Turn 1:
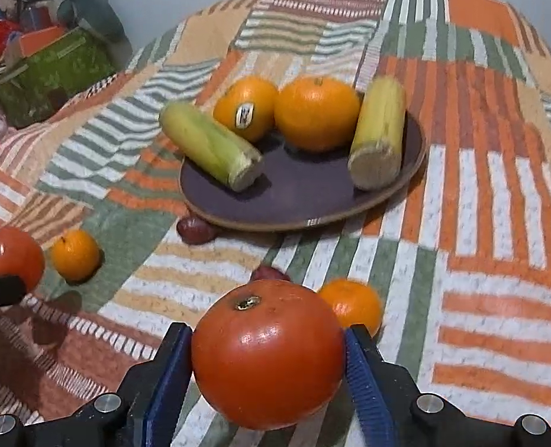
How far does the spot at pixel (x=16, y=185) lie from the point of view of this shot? 35.4 cm.
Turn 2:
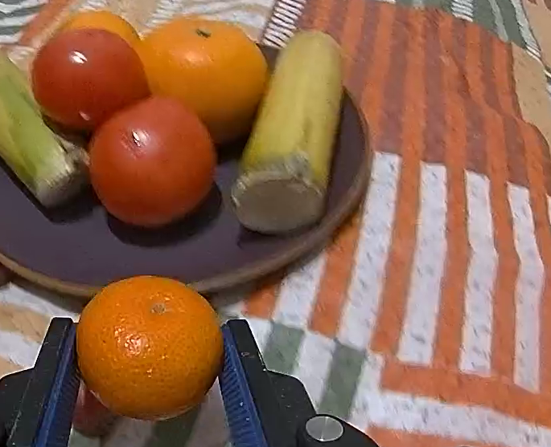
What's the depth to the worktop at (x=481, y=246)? Roughly 20.4 cm from the viewpoint.
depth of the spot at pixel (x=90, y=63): Looks like 18.0 cm.
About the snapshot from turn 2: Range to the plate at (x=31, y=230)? 19.4 cm or so.
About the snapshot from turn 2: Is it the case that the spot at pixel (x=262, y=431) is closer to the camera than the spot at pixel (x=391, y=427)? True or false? true
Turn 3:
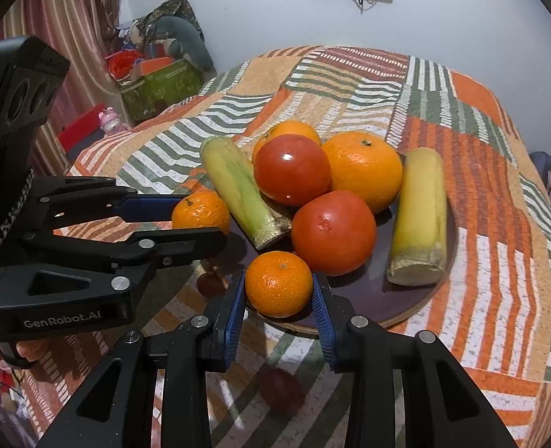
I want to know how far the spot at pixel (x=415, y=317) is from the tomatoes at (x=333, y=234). About 7.4 cm.
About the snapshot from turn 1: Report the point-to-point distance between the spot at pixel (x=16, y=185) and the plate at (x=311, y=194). It's about 34.4 cm.
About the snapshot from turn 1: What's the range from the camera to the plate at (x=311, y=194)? Around 25.7 cm.
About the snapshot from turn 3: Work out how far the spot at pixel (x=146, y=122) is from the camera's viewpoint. The camera is 36.0 cm from the spot at pixel (x=146, y=122).
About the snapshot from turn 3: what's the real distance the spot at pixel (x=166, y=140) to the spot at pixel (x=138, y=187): ~9.2 cm
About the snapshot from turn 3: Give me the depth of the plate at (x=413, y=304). Roughly 10.5 cm.
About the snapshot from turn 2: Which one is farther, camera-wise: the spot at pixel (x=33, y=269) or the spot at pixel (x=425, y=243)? I'd go with the spot at pixel (x=425, y=243).
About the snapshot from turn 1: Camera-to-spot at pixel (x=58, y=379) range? The camera is 17.4 cm from the spot at pixel (x=58, y=379).
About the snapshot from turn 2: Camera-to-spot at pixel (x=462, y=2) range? 36.2 cm or so.
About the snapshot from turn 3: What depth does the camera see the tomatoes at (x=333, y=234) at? 11.7 cm or so.
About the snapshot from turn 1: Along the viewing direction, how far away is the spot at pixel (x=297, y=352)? Around 9.8 cm.
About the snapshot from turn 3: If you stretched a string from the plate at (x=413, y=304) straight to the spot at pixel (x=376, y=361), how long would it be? roughly 6.7 cm
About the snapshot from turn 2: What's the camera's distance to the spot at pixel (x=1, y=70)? About 20.9 cm from the camera.
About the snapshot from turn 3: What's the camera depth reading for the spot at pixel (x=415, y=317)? About 11.0 cm from the camera.
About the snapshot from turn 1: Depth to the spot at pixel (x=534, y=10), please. That's 88.9 cm.
